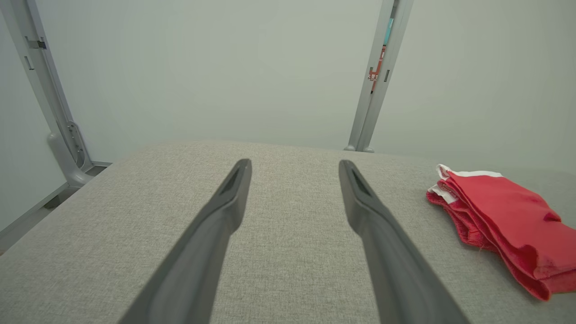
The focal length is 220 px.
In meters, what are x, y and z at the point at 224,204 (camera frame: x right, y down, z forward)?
(-0.023, 0.018, 0.078)

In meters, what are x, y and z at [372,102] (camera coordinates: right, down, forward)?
(0.269, -0.165, 0.698)

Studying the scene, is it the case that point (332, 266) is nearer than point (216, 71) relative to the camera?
Yes

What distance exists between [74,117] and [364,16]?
3.279 ft

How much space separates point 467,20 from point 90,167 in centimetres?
134.0

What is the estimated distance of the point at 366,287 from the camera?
7.94 inches

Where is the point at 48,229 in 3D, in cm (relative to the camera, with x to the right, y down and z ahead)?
(-27.7, 8.7, 23.8)

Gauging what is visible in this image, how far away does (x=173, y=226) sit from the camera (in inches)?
9.66

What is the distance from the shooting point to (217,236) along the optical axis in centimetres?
7.1

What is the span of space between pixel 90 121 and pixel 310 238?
90.1 cm

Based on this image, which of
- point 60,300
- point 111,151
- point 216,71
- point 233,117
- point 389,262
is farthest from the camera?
point 111,151

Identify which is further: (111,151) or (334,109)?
(111,151)

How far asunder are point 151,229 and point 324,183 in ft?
0.75

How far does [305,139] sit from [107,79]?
66.6cm

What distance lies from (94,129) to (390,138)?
41.09 inches

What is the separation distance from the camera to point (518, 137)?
0.73 metres

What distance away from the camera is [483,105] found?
27.04 inches

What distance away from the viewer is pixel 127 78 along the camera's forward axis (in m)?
0.68

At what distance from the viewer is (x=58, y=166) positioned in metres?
0.66

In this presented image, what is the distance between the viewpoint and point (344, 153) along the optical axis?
0.45 meters

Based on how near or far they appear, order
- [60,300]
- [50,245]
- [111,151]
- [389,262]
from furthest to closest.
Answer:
[111,151]
[50,245]
[60,300]
[389,262]

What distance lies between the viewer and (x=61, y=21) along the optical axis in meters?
0.59
